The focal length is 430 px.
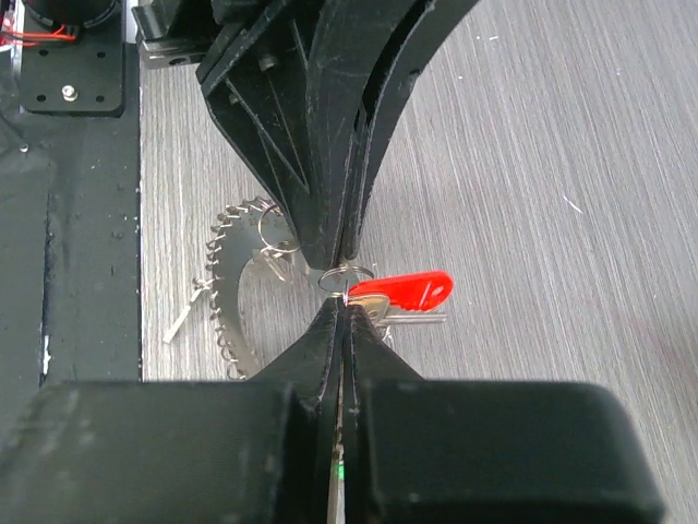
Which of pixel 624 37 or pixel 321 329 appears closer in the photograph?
pixel 321 329

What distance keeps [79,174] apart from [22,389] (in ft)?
0.499

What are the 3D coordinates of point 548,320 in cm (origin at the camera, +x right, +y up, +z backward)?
(16.6, -5.0, -35.9)

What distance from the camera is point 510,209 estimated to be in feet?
1.246

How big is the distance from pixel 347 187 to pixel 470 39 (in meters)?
0.357

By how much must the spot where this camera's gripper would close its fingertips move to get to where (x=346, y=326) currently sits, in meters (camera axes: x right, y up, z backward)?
(0.002, 0.000, 0.032)

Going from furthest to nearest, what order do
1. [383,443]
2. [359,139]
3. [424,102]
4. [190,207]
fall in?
[424,102]
[190,207]
[359,139]
[383,443]

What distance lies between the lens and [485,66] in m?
0.416

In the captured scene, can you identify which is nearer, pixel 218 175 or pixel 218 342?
pixel 218 342

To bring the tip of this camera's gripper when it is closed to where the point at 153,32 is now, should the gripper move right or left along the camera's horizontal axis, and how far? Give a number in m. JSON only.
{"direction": "left", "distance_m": 0.059}

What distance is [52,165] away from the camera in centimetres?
30.9

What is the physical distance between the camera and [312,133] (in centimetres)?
12.3

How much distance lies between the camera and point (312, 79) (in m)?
0.107

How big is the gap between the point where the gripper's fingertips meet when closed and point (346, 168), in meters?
0.049

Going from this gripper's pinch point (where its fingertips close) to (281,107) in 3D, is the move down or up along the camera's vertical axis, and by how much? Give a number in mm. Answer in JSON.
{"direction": "up", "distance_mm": 70}

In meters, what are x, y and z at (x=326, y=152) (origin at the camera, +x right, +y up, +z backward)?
(-0.007, 0.033, -0.129)

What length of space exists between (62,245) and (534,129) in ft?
1.352

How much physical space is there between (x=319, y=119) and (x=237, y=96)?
0.133 feet

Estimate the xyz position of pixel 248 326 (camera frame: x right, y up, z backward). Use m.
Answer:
(-0.074, -0.047, -0.308)

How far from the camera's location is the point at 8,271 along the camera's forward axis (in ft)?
0.936

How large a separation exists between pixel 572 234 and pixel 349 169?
0.317 m

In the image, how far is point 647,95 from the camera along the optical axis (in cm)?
45.0

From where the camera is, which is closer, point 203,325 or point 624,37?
point 203,325

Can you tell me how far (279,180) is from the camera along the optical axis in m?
0.167

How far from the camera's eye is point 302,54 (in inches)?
4.41

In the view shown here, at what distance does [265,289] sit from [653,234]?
0.367 m

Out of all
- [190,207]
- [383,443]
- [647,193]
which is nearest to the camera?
[383,443]
